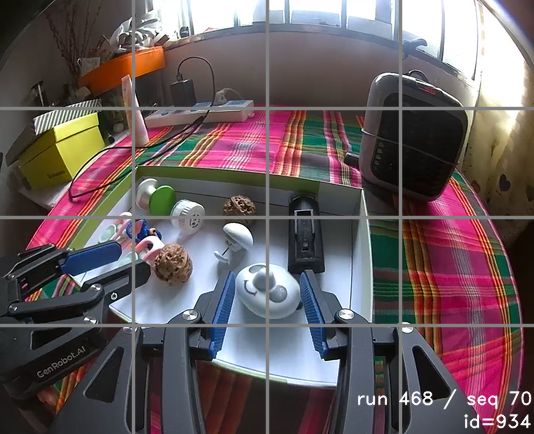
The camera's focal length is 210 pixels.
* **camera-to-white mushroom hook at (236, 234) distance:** 14.4 centimetres
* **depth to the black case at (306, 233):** 14.6 centimetres
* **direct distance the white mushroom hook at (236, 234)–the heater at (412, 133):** 18.8 centimetres
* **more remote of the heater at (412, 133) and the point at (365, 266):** the heater at (412, 133)
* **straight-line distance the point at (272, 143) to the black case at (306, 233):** 18.8 centimetres
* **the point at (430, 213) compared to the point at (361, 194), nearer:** the point at (361, 194)
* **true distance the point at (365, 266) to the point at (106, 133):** 64.6 centimetres
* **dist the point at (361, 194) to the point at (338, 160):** 11.8 centimetres
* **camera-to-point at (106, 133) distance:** 40.3 centimetres
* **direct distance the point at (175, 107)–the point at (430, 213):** 50.2 centimetres
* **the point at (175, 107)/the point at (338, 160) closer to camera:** the point at (338, 160)
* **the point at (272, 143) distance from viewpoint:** 28.5 centimetres
